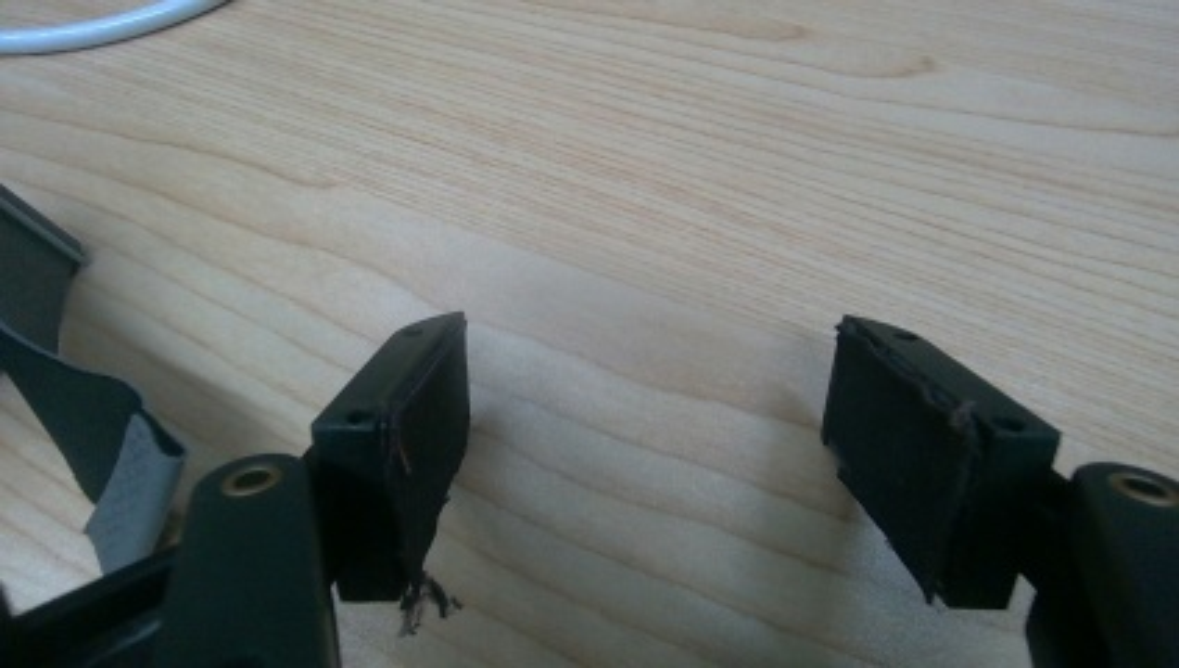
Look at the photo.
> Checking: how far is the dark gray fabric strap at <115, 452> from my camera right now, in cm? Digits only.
8.7
